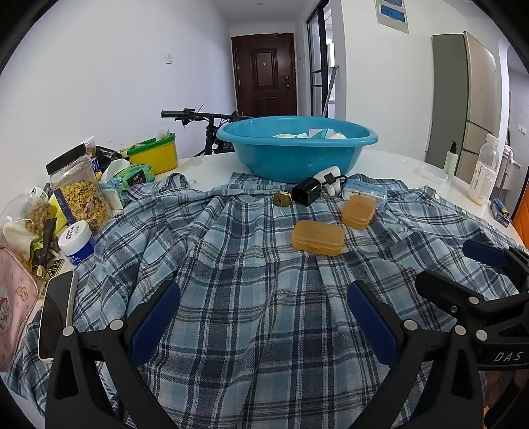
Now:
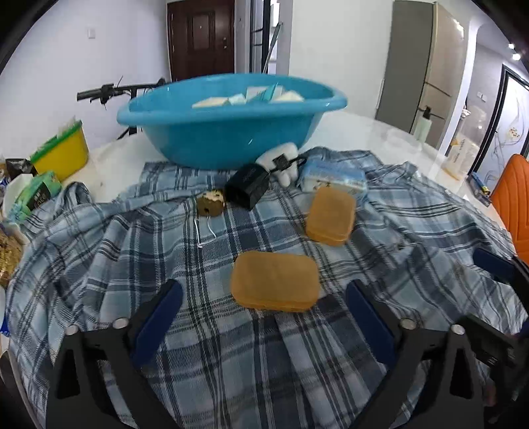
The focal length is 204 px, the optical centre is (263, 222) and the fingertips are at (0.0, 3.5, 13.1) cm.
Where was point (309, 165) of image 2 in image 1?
[348, 183]
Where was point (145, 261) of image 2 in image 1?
[236, 223]
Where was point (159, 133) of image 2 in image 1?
[248, 150]
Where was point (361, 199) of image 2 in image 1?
[382, 206]
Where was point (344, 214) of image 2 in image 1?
[366, 209]
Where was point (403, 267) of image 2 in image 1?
[405, 243]
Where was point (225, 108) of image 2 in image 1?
[294, 139]
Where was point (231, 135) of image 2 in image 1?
[298, 158]
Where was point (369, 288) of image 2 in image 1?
[379, 253]
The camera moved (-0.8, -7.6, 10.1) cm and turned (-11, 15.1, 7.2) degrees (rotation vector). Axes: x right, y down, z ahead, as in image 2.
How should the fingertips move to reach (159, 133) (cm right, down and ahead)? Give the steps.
Same point in image 1: (248, 150)
Lens distortion: too large to triangulate
Depth by eye ≈ 18.8 cm
Right of the camera ≈ -11.5 cm
Down from the camera ≈ -9.9 cm
From the fingertips = (right, down, depth) − fingertips = (-11.5, -9.9, 18.8) − (0.0, 3.5, 13.1) = (-11.5, -13.4, 5.7) cm
Would the fingertips close on that exact spot? no
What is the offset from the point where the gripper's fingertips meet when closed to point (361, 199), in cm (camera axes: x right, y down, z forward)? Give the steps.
Same point in image 1: (382, 206)
Lens distortion: too large to triangulate
Depth by eye ≈ 21.2 cm
Right of the camera ≈ 11.1 cm
Down from the camera ≈ -2.7 cm
From the fingertips = (right, down, depth) − fingertips = (11.1, -2.7, 21.2) − (0.0, 3.5, 13.1) = (11.1, -6.2, 8.1) cm
Would the fingertips close on that exact spot? no
